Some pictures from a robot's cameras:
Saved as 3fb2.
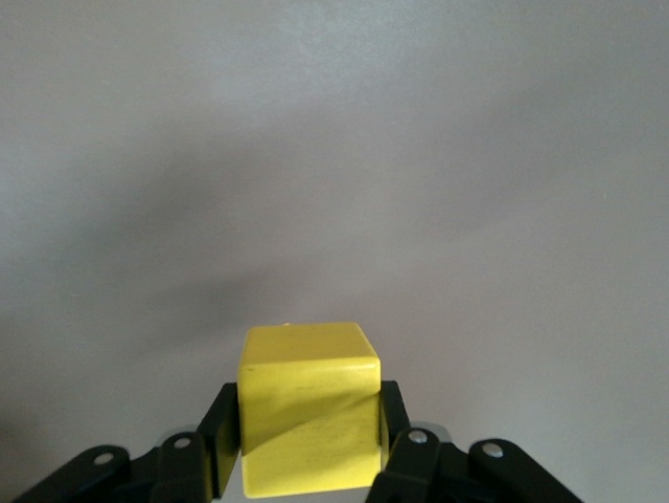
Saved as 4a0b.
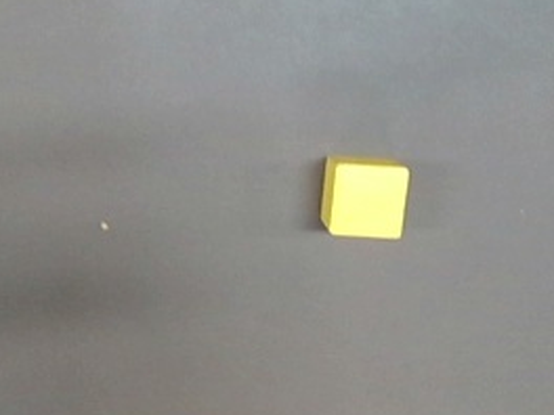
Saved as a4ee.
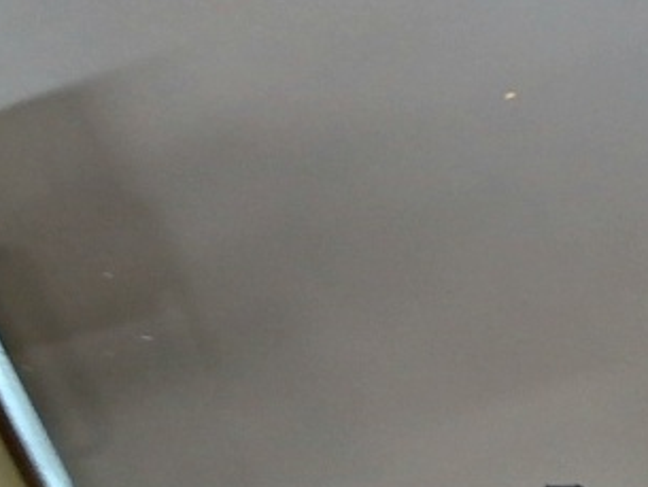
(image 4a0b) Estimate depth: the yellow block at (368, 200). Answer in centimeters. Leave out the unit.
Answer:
56.4
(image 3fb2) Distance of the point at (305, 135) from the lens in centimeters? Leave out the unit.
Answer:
30.9
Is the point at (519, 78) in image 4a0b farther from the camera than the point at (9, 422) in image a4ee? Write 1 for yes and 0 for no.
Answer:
1
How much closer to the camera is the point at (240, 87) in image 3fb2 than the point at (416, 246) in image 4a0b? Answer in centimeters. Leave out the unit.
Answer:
33.5
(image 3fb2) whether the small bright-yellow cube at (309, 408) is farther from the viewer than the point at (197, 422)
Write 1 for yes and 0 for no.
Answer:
0
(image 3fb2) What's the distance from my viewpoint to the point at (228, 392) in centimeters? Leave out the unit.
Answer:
14.7
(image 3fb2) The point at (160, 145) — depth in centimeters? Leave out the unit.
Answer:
29.6
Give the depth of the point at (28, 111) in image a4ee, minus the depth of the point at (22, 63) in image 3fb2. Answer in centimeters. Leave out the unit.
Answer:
31.1
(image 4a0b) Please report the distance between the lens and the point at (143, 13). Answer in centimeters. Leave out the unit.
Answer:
57.8
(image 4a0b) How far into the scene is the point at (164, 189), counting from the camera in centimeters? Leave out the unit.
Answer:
60.3
